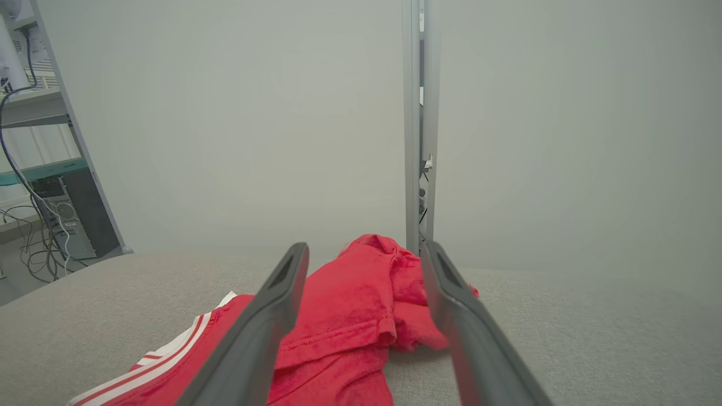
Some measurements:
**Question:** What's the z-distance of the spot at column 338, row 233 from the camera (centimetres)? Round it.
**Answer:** 77 cm

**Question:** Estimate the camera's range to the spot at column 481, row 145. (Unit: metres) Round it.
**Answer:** 0.63 m

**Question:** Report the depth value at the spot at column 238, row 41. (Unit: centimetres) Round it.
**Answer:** 65 cm

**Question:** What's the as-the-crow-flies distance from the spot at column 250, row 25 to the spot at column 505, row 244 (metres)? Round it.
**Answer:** 0.80 m

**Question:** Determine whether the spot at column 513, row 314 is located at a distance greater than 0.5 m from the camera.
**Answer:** no

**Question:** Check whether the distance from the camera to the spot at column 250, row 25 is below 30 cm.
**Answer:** no

